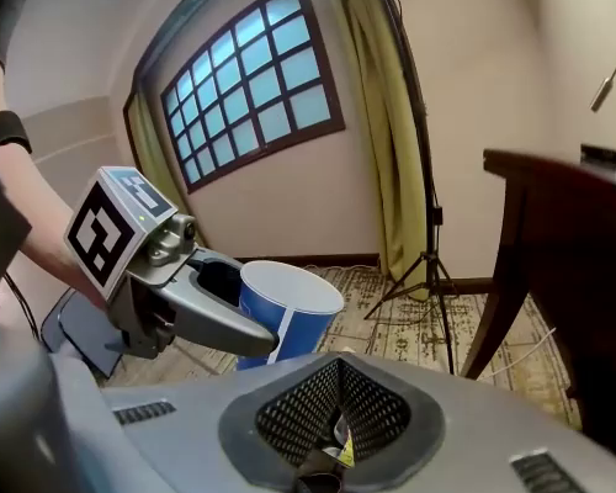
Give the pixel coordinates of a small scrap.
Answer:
(340,440)

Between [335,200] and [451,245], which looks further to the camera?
[335,200]

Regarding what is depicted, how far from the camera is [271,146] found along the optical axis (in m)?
1.180

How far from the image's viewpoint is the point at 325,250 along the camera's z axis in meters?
1.377

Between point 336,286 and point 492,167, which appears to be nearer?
point 492,167

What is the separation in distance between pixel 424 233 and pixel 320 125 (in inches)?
32.48

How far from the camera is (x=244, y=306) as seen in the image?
142 millimetres

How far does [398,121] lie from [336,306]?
757mm

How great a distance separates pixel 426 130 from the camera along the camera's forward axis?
372 millimetres

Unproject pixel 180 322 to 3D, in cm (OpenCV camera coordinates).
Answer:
(-8.6, 4.9, 10.9)

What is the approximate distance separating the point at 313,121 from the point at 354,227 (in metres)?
0.700

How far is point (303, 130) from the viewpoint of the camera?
1.032 meters

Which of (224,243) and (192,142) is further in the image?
(224,243)

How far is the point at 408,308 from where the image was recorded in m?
0.805

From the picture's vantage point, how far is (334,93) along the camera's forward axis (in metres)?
0.854

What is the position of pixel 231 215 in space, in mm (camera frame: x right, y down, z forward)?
(-707, -287, 1674)

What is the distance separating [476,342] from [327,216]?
1.075 meters

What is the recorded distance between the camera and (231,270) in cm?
19.7
